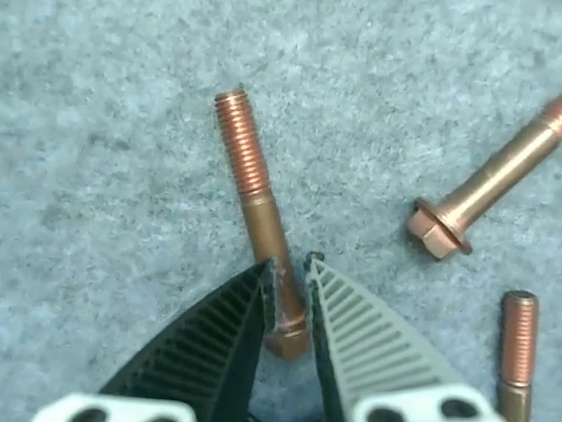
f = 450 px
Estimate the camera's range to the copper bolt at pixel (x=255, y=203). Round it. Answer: 12 centimeters
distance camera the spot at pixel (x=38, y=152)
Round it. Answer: 13 centimeters
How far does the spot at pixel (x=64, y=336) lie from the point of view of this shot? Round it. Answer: 14 centimeters
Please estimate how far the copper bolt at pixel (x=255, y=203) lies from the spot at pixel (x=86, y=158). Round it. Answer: 5 centimeters
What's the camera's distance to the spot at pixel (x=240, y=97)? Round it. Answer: 12 centimeters
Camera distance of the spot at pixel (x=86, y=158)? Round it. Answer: 13 centimeters
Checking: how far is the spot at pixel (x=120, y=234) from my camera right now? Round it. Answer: 13 centimeters
